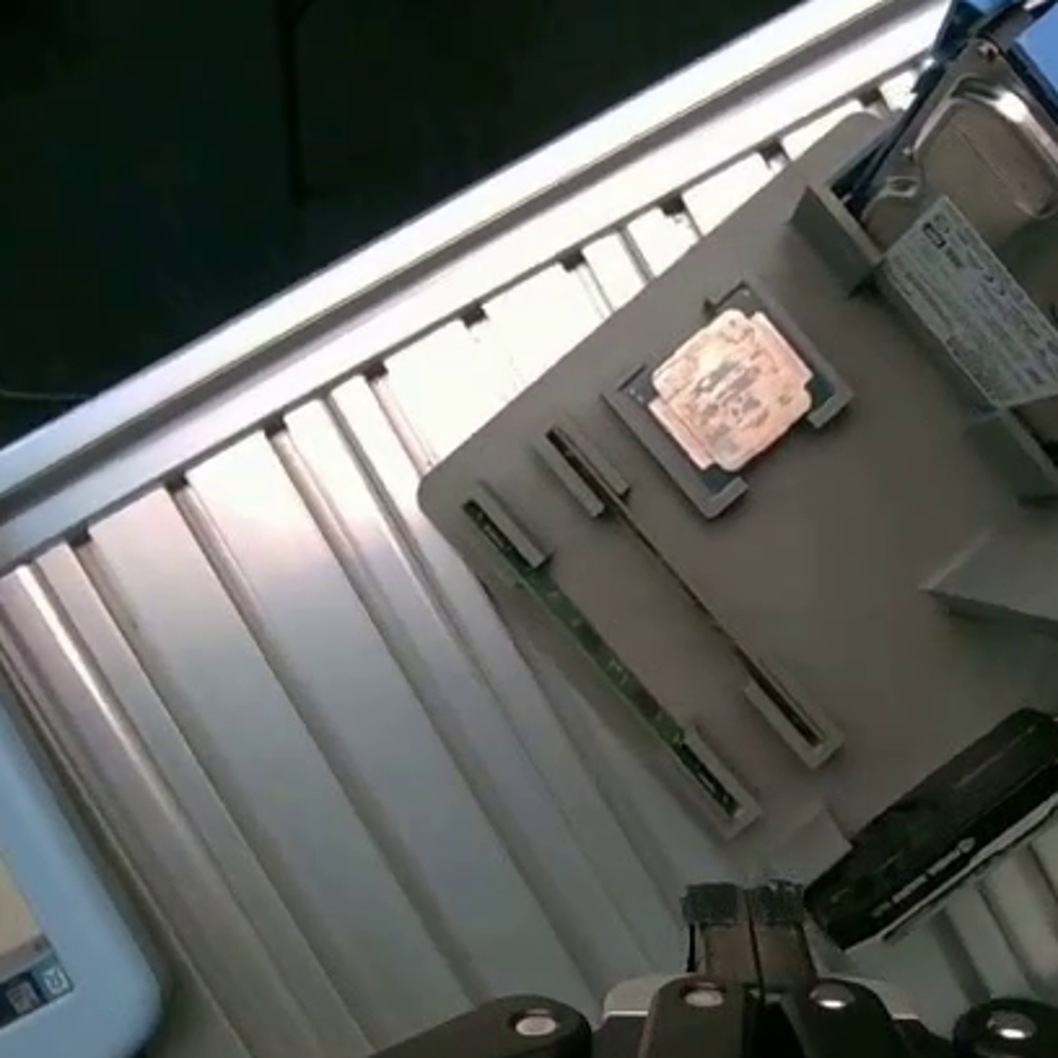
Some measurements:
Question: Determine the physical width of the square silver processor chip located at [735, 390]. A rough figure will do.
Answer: 5 centimeters

